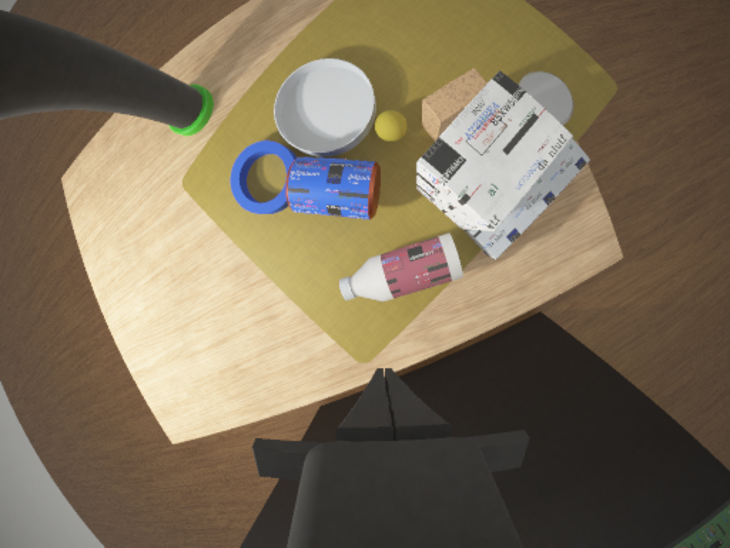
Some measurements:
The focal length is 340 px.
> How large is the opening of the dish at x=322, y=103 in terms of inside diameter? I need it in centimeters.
14.0
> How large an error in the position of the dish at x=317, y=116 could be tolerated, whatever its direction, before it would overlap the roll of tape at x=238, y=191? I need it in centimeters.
0.8
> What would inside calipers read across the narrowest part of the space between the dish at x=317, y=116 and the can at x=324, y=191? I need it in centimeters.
1.0
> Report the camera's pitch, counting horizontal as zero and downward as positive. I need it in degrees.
78
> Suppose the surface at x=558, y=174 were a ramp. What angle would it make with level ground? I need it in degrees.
0
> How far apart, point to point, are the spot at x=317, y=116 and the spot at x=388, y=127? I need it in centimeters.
11.7
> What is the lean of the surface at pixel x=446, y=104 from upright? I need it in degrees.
90
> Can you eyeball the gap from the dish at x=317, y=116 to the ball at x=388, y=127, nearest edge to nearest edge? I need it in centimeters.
0.7
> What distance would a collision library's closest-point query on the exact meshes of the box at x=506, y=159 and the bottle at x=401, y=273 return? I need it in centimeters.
1.7
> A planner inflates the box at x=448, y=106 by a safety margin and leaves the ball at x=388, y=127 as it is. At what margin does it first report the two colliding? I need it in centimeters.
2.0
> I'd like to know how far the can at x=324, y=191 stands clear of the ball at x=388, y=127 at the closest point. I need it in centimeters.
3.6
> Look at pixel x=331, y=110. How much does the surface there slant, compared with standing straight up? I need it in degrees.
90
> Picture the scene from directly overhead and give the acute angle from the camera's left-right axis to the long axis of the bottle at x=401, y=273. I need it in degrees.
18
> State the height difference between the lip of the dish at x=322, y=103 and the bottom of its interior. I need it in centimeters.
2.5
